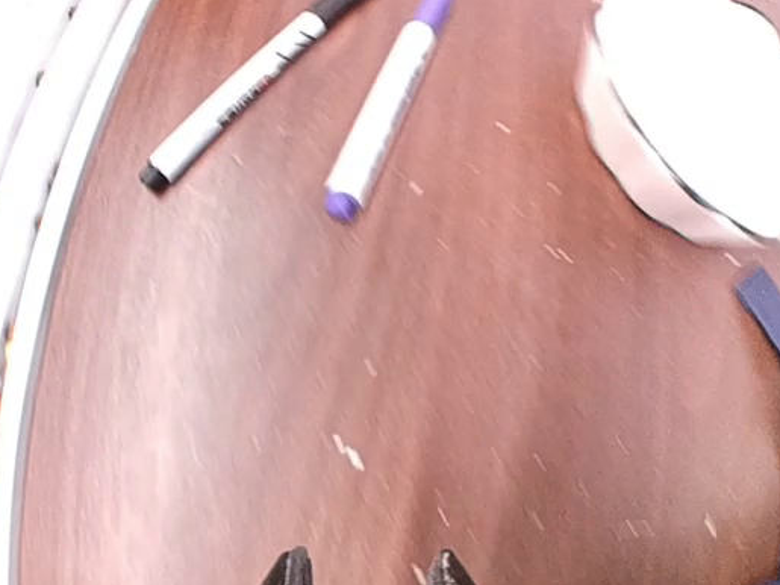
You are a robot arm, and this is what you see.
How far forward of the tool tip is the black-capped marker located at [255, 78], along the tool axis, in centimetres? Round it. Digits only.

15

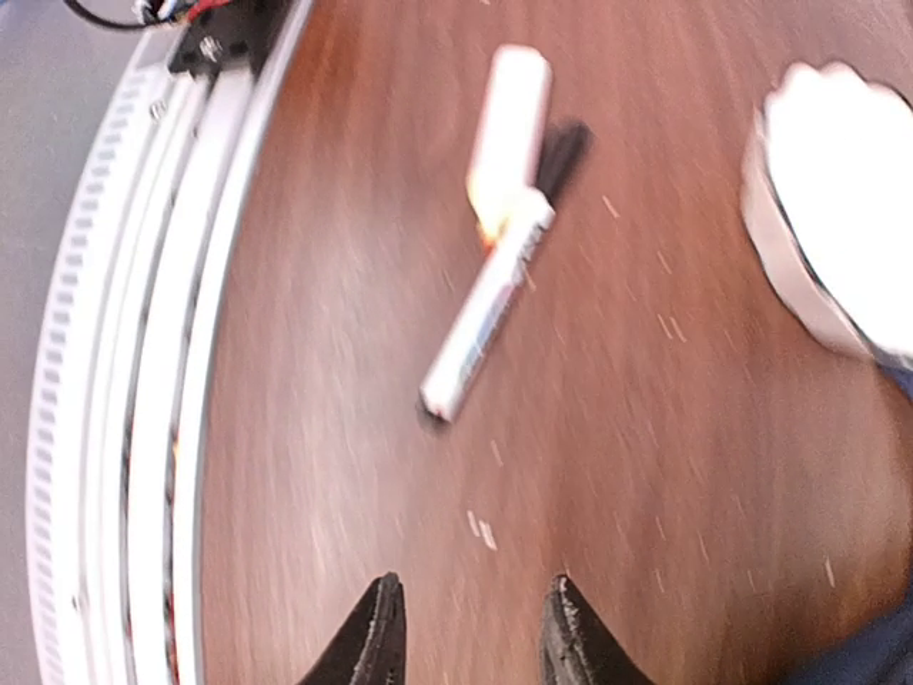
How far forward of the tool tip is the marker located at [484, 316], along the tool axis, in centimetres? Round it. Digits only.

11

